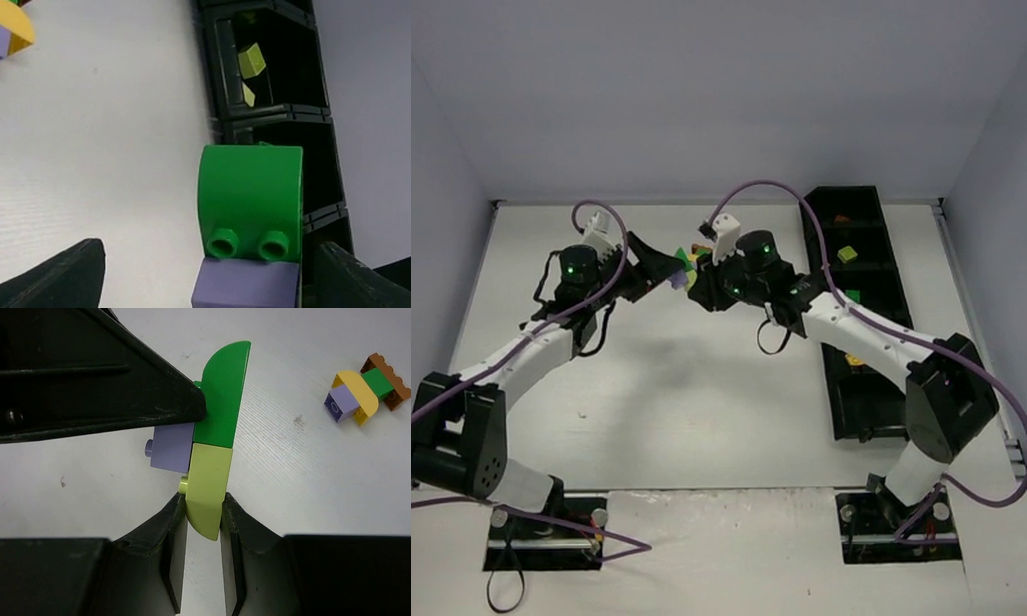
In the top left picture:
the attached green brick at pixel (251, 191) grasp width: 3.1 cm
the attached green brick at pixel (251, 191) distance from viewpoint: 13.6 cm
